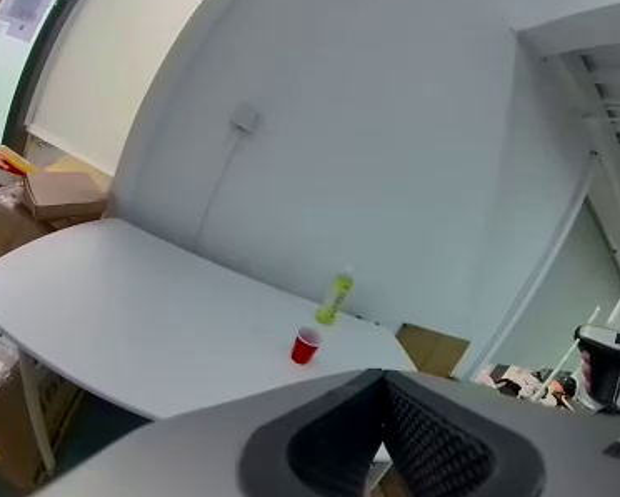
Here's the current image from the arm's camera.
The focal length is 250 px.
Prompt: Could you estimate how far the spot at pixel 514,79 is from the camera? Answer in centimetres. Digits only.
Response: 87.5

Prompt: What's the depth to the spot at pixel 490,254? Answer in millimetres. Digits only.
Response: 1192

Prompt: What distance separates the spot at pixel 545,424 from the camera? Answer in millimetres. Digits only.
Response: 43

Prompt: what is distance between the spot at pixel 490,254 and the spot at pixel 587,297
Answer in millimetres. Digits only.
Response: 2635

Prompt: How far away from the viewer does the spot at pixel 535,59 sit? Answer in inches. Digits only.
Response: 32.9

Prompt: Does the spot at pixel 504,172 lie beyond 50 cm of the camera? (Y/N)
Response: Y

